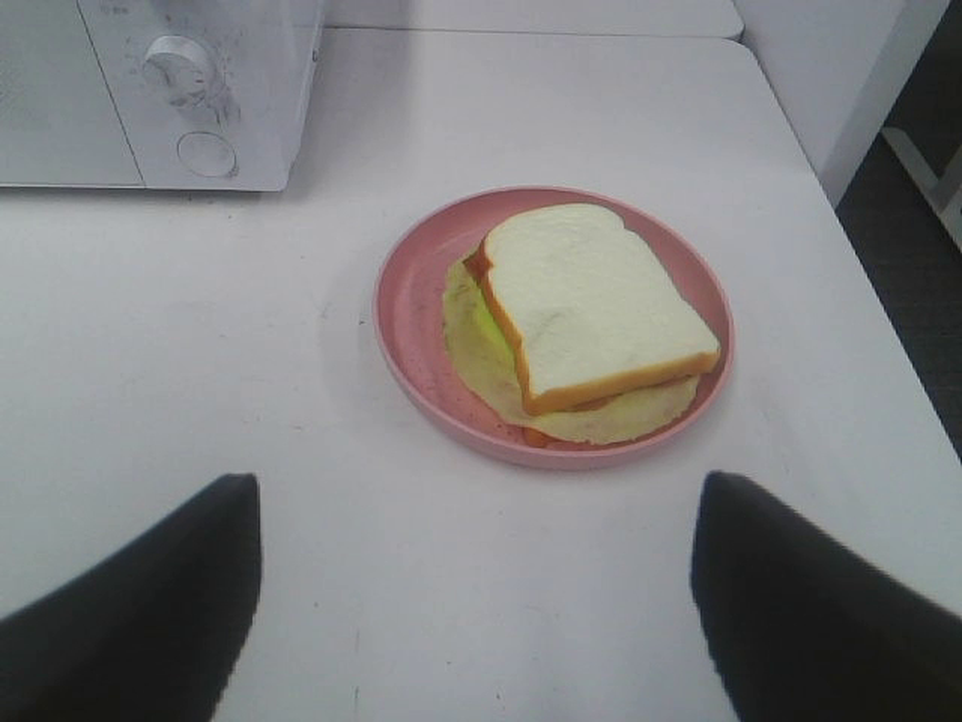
What 3D move, in the hand's own frame, puts the fingertips on the microwave at (164,91), in cm? Return JSON. Count right and up and forward as positive.
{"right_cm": -17.2, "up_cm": 4.8, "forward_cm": 35.2}
Lateral offset direction of the plate at (414,324) relative to the TCP: left or right? Return JSON.
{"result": "left"}
What distance along the pointing axis separates the jaws from the plate at (414,324), in cm? Return JSON.
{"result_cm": 32.6}
